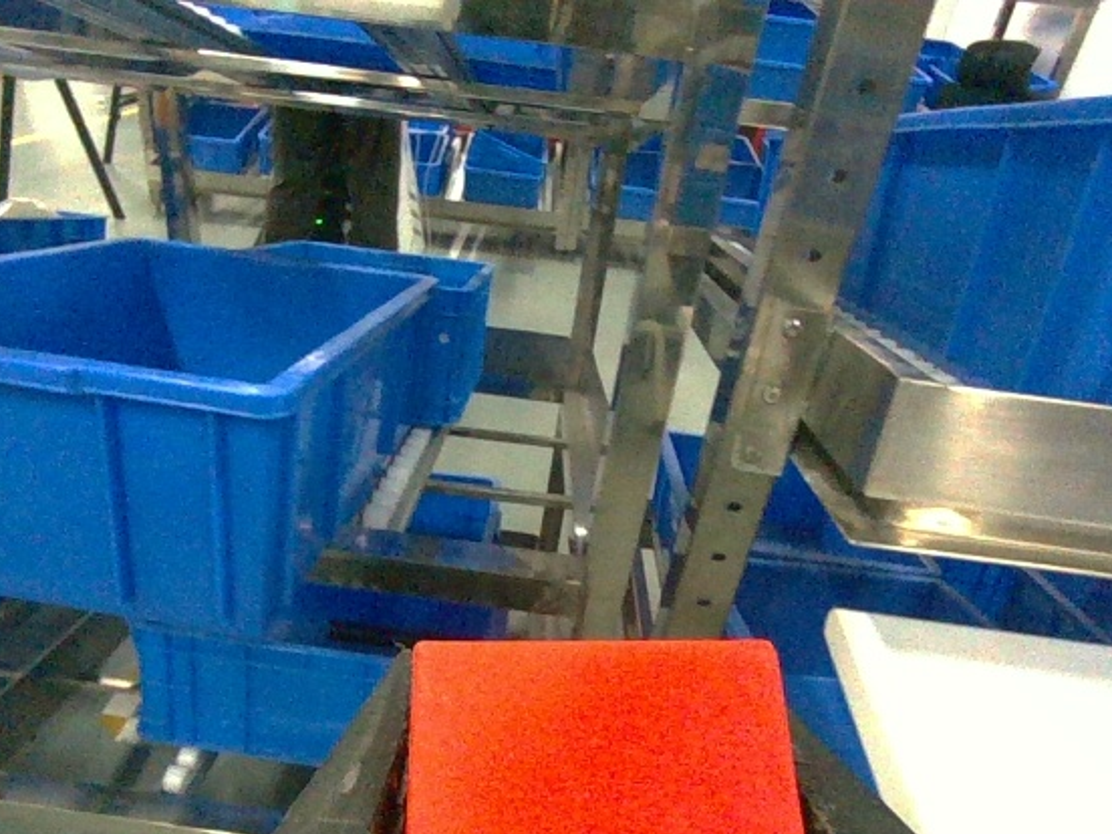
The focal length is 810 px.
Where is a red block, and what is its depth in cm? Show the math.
Pixel: (607, 814)
Edge pixels: (407, 804), (798, 804)
Apparent size = 798 - 407 = 391 px
True size ≈ 3.6 cm
Distance = focal length * true size / apparent size = 810 * 3.6 / 391 = 7.5 cm
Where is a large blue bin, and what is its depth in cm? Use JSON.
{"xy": [135, 432], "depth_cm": 45.3}
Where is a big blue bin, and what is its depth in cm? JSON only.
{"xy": [454, 317], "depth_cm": 91.2}
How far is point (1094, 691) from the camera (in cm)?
51.3
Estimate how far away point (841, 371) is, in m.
0.53
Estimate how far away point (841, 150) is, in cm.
49.4
